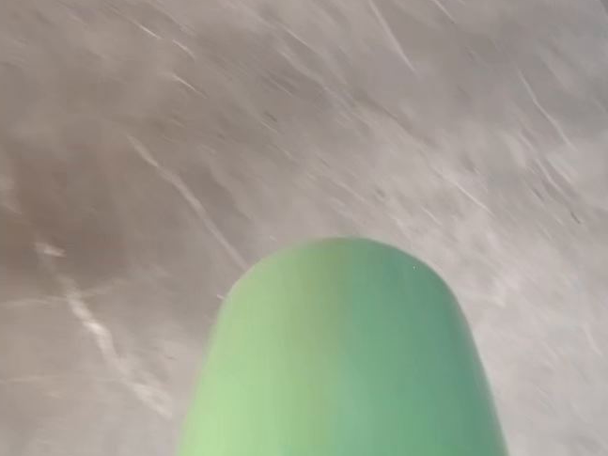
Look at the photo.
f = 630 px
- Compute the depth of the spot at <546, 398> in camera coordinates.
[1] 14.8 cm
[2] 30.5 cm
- 2
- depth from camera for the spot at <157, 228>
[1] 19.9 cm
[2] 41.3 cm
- 2
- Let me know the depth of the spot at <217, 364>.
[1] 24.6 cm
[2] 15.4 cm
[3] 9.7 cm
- 3
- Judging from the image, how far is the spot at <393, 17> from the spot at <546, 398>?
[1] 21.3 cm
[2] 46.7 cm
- 1
